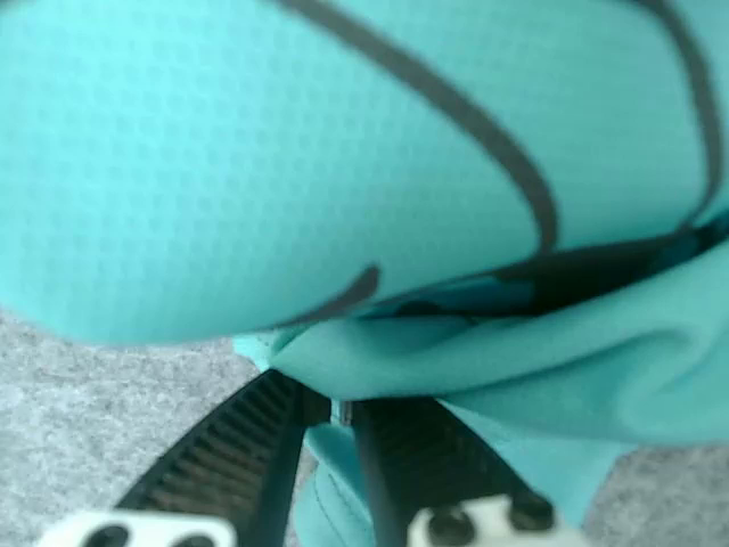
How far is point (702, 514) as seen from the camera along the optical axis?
15.5cm

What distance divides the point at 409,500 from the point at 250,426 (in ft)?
0.111

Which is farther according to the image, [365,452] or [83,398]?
[83,398]

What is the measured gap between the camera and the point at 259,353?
0.129 metres

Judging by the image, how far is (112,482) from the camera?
0.479 ft

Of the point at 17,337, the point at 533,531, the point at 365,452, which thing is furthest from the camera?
the point at 17,337

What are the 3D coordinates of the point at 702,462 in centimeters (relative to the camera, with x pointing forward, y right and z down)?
(14.6, 9.7, 5.3)

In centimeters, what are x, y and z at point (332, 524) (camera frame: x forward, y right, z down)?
(14.4, -0.9, 7.0)

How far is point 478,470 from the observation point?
3.46 inches

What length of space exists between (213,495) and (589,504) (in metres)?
0.115

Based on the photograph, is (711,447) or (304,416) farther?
(711,447)

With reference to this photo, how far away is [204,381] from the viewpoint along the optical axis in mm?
133

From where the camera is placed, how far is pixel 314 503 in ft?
0.482

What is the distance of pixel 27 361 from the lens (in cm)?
13.0

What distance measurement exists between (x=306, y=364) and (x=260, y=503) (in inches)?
1.50

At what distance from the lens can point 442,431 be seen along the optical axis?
0.100 m

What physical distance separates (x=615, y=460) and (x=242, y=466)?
0.108 meters

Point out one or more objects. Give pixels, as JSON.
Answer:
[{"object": "teal shirt", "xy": [365, 171]}]
